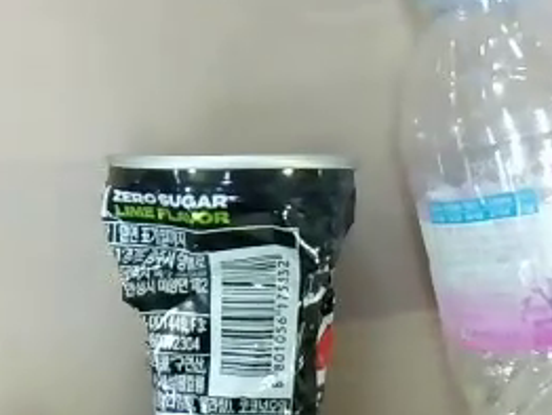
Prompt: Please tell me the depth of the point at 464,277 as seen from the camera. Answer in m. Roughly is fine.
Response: About 0.15 metres

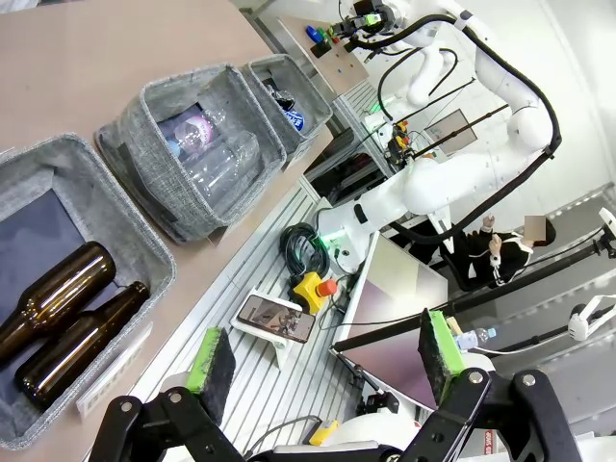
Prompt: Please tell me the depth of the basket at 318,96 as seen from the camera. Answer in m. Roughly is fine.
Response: About 0.95 metres

